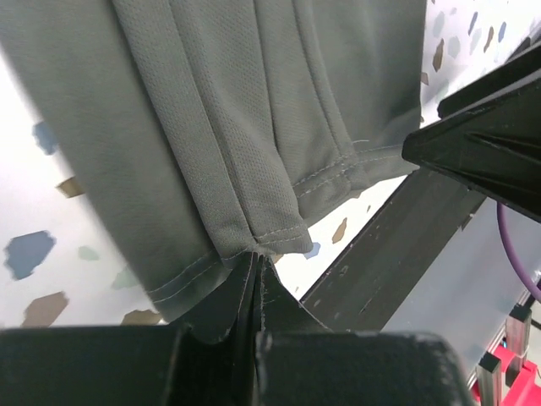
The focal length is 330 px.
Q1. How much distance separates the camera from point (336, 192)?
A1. ~175 mm

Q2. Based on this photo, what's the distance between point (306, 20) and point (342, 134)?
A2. ~55 mm

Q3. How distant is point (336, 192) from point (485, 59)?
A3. ~203 mm

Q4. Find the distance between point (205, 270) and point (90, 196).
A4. ~61 mm

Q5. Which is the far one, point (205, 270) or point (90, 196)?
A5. point (205, 270)

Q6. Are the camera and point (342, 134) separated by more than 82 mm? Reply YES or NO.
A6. YES

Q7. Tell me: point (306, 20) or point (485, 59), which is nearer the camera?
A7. point (306, 20)

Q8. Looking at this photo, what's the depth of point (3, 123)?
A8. ~100 mm

